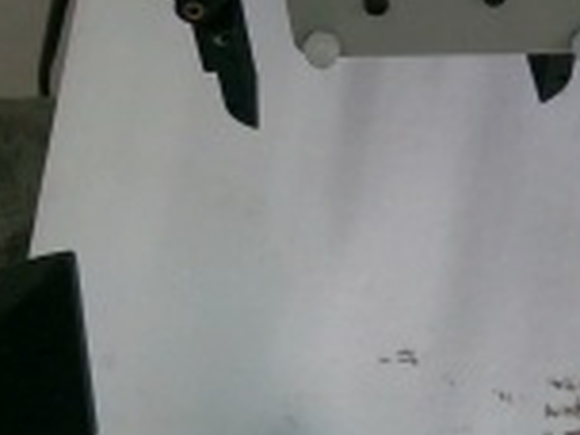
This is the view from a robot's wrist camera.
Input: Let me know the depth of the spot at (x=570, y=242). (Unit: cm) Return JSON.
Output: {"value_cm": 35.1}
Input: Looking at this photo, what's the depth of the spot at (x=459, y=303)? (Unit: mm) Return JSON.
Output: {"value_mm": 350}
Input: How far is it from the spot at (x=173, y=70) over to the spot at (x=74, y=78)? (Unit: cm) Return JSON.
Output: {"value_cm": 4.4}
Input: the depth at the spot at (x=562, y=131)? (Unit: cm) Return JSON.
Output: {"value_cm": 36.1}
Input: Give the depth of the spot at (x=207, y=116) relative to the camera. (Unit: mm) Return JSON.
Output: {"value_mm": 375}
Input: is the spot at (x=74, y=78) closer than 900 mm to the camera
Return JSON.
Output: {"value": true}
